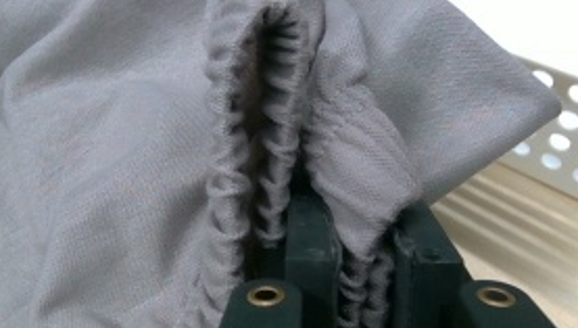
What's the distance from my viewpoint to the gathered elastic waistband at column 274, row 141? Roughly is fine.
It's about 9 cm away.
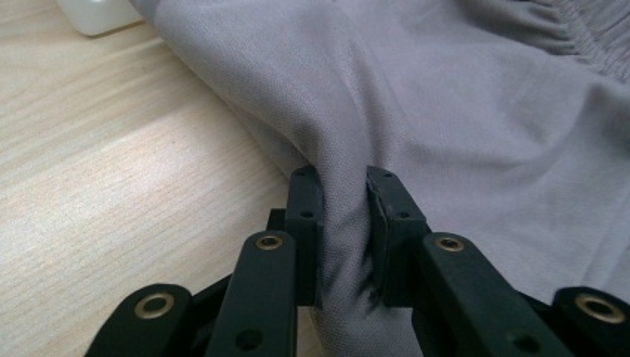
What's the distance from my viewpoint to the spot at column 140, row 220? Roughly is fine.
It's about 12 cm away.
